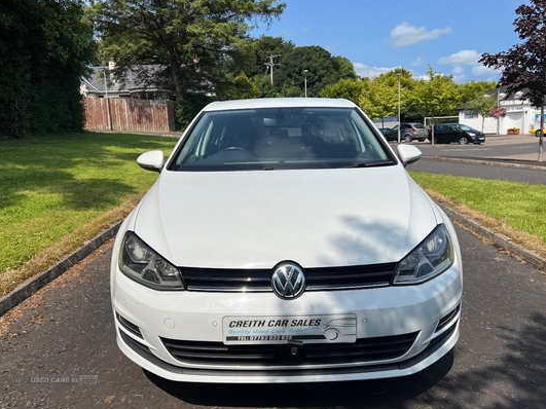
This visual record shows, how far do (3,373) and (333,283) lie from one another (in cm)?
213

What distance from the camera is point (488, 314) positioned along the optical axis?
3.64m

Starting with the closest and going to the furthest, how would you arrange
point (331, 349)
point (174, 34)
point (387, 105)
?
point (331, 349) → point (174, 34) → point (387, 105)

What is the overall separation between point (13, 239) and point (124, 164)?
270 inches

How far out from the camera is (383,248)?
2362mm

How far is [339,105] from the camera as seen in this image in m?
4.31

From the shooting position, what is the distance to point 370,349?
229 centimetres

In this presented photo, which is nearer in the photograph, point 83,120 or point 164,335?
point 164,335

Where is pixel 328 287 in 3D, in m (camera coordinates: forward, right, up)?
(2.27, 0.26, -0.39)

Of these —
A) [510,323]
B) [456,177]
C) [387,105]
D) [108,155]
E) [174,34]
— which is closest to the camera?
[510,323]

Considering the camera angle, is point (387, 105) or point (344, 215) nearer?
point (344, 215)

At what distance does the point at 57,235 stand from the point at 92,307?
6.27 feet

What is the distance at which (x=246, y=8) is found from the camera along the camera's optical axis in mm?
32217

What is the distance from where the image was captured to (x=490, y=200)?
7.55 meters

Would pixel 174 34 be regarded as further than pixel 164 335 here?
Yes

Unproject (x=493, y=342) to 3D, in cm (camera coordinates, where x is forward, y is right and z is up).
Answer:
(319, 145, -91)

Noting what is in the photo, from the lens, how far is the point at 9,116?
58.9 feet

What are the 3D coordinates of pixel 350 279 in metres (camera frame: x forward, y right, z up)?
(2.28, 0.36, -0.35)

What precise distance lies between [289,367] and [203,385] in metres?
0.69

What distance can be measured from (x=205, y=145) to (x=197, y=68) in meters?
32.3

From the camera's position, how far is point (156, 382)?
2763 millimetres

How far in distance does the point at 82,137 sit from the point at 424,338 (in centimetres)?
2082

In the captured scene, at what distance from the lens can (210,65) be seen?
33.7 metres
